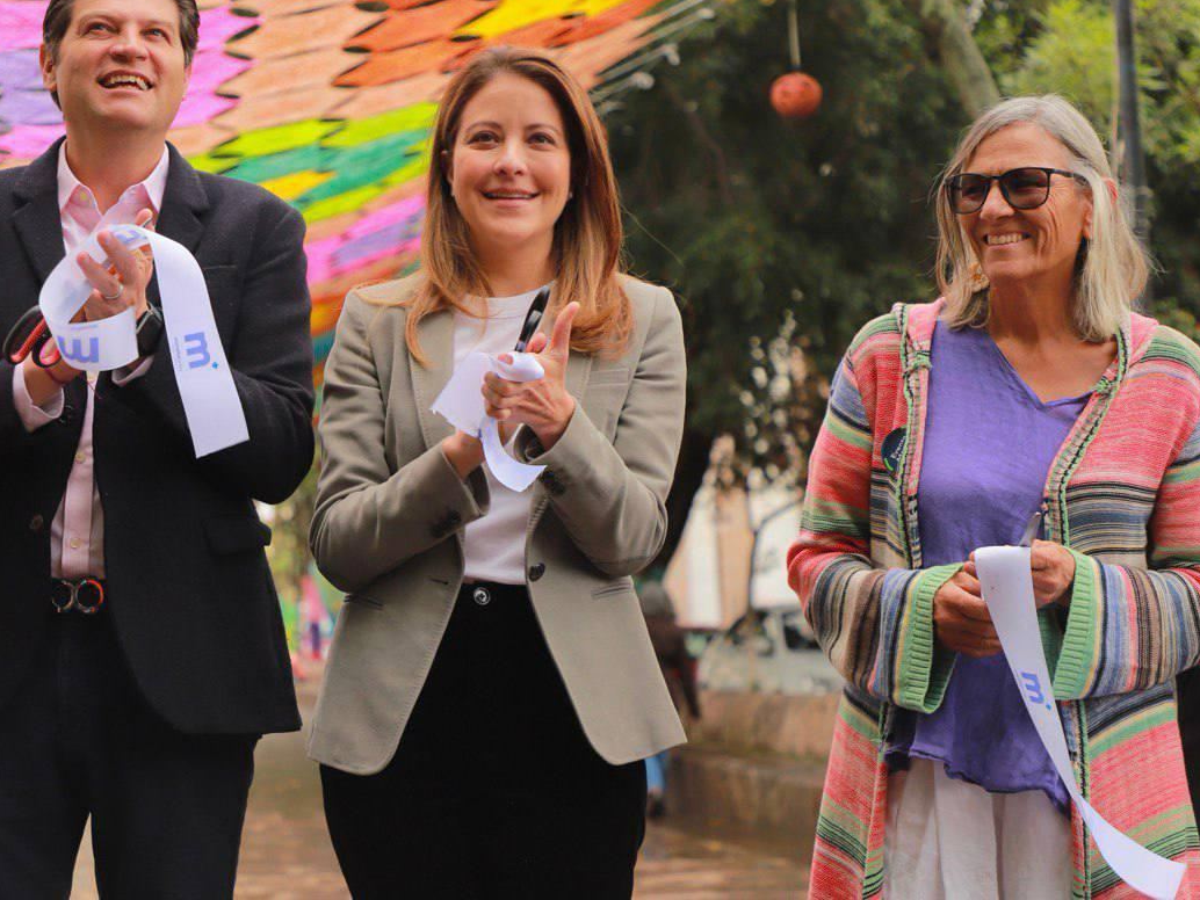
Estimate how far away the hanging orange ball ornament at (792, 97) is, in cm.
1057.8
